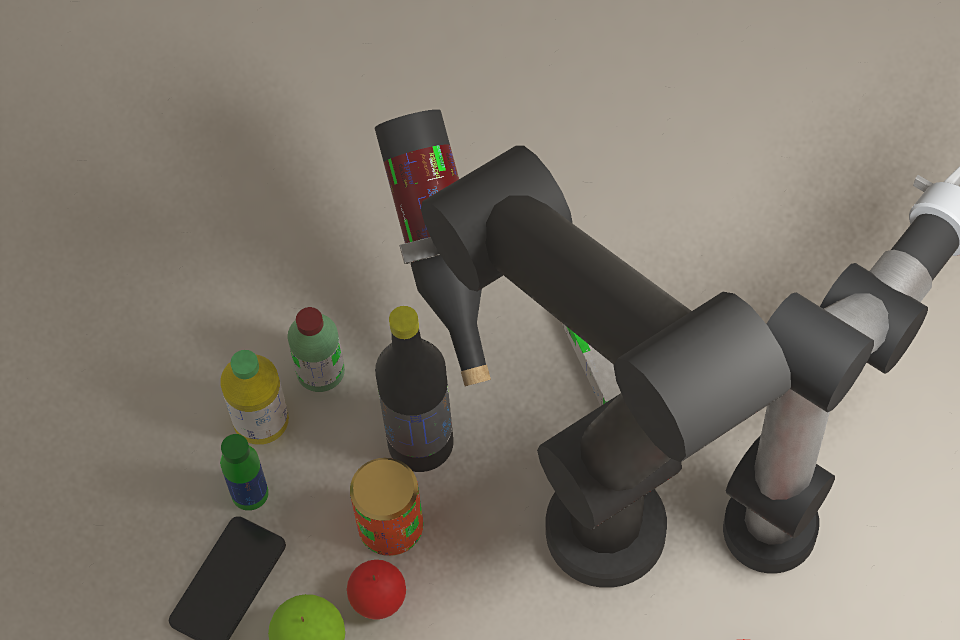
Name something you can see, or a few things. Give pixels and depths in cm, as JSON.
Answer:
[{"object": "phone", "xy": [227, 581], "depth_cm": 232.9}]

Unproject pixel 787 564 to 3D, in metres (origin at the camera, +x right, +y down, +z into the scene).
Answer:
(0.337, 0.268, 2.298)

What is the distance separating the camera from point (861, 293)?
2.088m

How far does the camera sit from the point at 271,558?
2341 millimetres

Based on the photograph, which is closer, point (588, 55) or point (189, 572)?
point (189, 572)

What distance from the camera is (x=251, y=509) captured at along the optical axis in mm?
2376

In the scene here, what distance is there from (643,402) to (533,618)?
59.8 cm

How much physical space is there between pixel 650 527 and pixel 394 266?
462 mm

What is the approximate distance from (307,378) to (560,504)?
13.05 inches

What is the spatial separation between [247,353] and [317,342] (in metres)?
0.090

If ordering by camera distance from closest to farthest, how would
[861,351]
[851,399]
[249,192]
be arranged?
[861,351], [851,399], [249,192]

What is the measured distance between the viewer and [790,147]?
2.582m

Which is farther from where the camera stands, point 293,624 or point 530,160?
point 293,624

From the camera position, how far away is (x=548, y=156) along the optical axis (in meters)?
2.587

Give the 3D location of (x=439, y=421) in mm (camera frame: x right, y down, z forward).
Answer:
(-44, 111, 2301)

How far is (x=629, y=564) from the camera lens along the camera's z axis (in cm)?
229.5

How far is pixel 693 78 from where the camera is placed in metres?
2.635

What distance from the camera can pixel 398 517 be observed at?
2.254 metres
